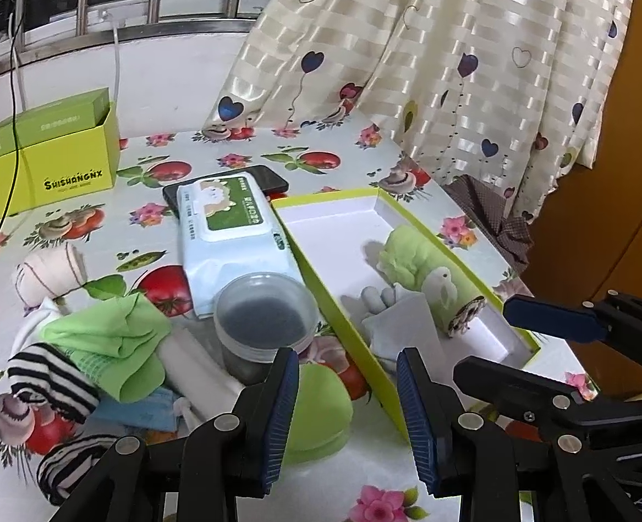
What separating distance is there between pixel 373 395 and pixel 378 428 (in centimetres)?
2.8

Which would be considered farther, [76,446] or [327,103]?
[327,103]

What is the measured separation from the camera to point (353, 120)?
62.0 cm

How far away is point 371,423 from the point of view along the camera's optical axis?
0.23 meters

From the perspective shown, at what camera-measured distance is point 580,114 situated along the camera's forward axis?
25.51 inches

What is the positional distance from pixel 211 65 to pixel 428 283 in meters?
0.53

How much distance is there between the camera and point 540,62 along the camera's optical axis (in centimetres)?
56.7

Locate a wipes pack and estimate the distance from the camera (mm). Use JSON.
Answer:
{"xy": [231, 238], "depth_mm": 271}

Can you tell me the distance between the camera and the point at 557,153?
73.7 centimetres

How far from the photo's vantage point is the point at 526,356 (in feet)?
0.89

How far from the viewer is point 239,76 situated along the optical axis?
535mm

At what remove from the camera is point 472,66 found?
2.158 feet

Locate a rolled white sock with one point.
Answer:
[50,272]

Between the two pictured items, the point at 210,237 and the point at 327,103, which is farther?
the point at 327,103

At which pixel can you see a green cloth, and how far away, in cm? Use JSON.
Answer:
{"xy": [116, 338], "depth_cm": 19.3}

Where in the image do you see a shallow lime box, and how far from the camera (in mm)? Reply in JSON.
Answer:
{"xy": [336, 233], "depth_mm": 400}

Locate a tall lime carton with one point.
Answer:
(44,172)

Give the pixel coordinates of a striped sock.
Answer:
(50, 382)

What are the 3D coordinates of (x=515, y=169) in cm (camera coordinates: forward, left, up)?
(80.0, -53.1, 25.9)

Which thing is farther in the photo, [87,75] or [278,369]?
[87,75]

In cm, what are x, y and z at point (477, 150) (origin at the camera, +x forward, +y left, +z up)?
(80.3, -41.1, 29.8)

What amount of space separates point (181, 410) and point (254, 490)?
16.3 centimetres

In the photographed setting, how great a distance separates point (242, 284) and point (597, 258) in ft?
3.34
